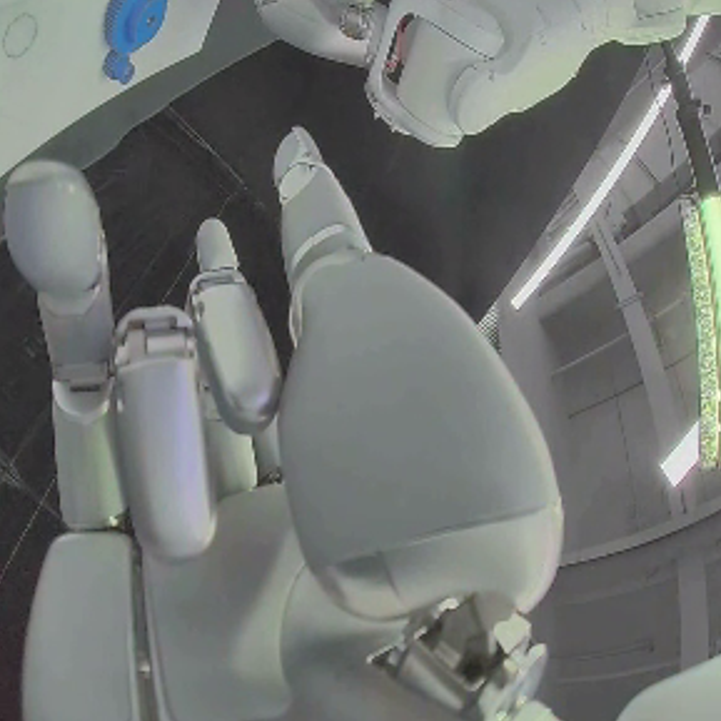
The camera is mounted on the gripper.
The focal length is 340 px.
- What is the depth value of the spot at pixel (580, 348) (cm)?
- ~249.7 centimetres.
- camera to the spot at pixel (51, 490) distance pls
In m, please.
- ~0.491 metres.
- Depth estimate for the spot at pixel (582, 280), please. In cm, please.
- ~256.8 centimetres.
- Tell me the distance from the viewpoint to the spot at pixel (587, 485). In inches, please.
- ~81.0 inches.
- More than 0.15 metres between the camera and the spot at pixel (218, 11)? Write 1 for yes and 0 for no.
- 1
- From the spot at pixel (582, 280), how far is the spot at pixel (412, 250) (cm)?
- ~226.3 centimetres.
